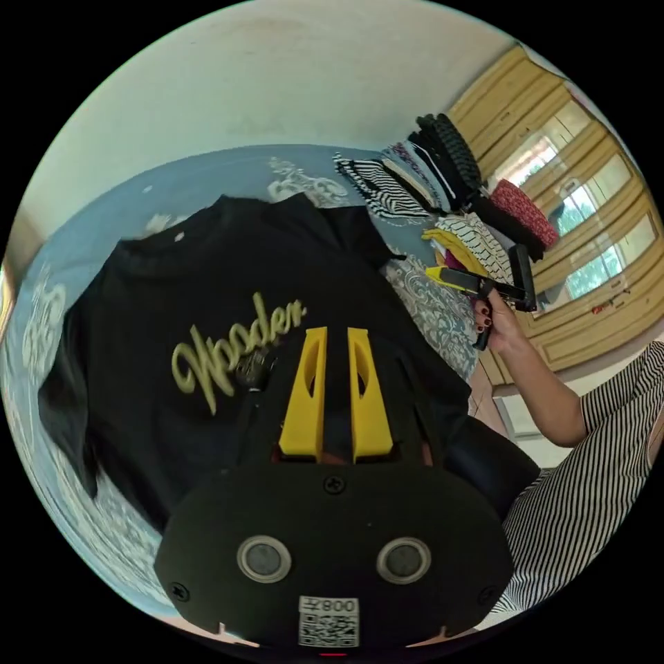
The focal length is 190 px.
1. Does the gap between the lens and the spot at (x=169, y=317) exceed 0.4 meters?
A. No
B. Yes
A
